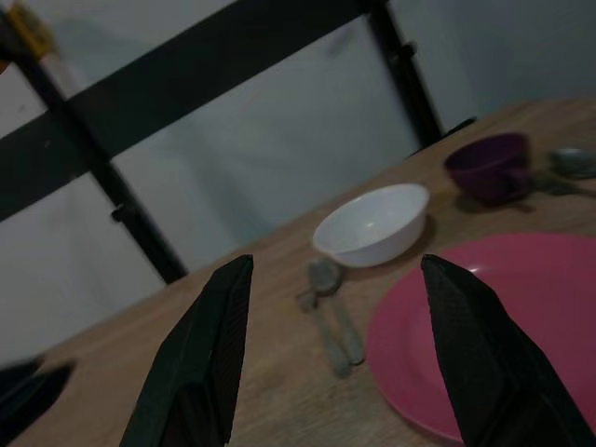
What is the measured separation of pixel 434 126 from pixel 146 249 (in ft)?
2.86

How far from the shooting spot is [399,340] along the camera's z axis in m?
0.30

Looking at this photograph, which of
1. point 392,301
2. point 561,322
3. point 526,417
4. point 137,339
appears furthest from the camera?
point 137,339

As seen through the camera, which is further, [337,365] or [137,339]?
[137,339]

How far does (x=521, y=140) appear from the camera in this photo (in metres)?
0.42

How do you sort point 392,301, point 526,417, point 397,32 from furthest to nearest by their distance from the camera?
point 397,32 → point 392,301 → point 526,417

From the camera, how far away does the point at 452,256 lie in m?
0.36

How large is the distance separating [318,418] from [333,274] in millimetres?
186

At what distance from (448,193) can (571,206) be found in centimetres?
16.1

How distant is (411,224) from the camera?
398mm

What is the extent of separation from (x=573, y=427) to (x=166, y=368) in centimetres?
6.7

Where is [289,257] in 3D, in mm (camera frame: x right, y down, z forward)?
(-15, 59, 579)

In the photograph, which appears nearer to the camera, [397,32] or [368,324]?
[368,324]

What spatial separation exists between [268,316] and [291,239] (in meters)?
0.21

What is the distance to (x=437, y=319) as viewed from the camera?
97mm

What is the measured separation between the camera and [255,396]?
336mm

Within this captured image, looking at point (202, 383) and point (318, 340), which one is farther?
point (318, 340)

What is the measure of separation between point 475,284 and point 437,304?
1.3 centimetres

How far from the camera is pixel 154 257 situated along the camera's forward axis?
105.7cm

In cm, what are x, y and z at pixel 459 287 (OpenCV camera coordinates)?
(3.7, 1.6, 8.7)

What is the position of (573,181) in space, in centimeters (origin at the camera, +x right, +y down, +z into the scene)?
(29.2, -4.0, 40.1)

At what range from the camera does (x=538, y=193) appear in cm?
41.2

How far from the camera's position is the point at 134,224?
1.04 meters
